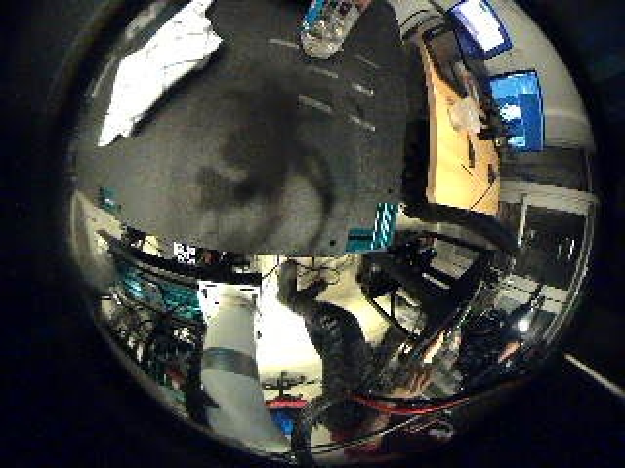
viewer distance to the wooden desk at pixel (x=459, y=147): 14.5 inches
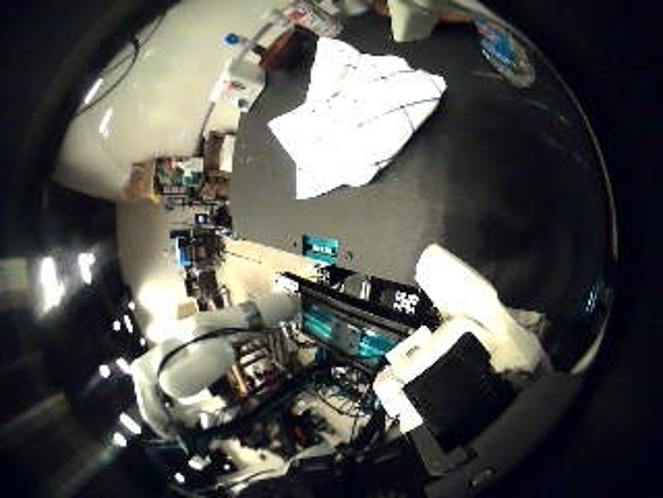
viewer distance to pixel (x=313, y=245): 13.3 inches
